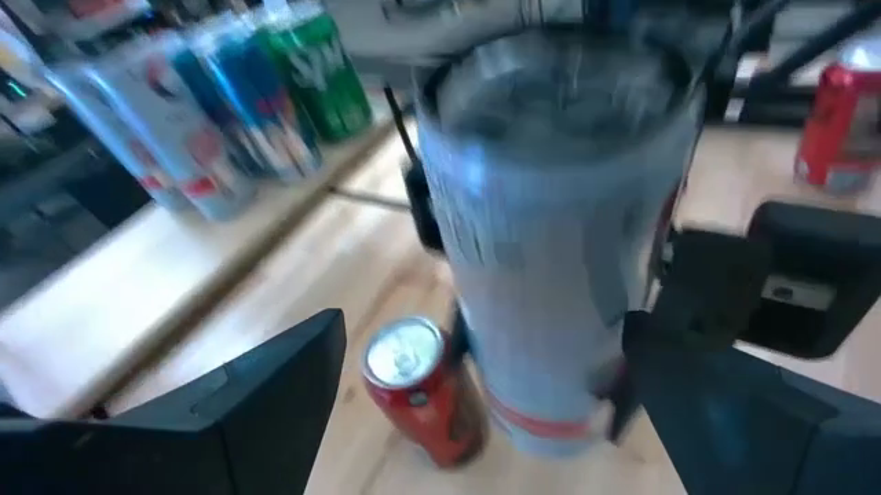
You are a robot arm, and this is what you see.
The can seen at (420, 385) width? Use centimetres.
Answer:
~5.7 centimetres
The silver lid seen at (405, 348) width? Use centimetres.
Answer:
~5.3 centimetres
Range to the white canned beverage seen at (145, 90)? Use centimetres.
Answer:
~35.1 centimetres
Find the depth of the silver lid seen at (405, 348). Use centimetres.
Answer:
~28.2 centimetres
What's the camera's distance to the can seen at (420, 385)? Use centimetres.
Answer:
~26.4 centimetres
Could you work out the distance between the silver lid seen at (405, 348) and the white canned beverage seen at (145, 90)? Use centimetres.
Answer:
~29.4 centimetres
